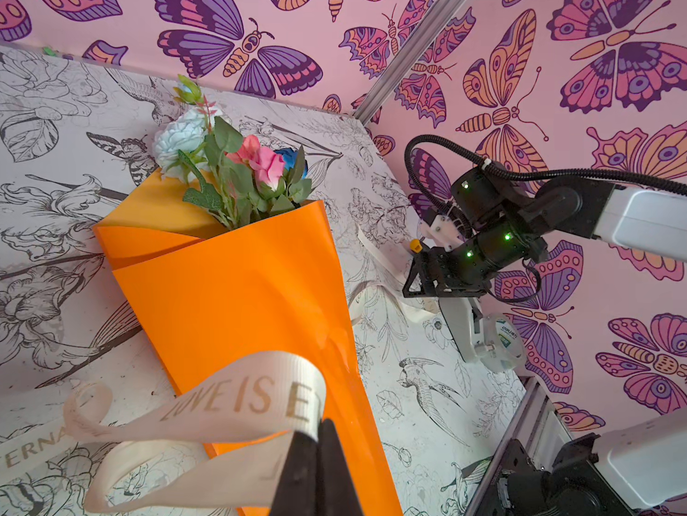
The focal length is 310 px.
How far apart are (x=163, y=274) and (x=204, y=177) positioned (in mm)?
164

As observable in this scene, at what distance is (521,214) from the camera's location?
0.40 meters

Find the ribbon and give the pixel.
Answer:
[234,397]

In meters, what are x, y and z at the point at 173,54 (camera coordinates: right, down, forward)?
(-0.274, -0.305, 0.476)

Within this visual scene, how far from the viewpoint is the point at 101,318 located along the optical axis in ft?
0.87

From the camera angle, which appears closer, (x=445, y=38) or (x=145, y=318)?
(x=145, y=318)

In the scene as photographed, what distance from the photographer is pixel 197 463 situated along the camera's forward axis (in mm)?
261

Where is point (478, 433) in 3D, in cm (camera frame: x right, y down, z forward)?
(21.4, 26.3, 52.3)

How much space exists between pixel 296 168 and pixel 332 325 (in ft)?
0.70

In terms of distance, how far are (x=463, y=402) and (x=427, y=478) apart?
0.15m

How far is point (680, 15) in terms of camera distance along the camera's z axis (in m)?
0.53

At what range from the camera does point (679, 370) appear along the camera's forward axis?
59.1 cm

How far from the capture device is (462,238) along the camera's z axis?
0.51 m

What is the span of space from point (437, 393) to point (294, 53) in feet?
2.07

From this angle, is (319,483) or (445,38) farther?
(445,38)

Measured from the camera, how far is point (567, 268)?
2.172ft

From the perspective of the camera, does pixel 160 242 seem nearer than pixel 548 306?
Yes

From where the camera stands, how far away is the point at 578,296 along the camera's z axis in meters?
0.66
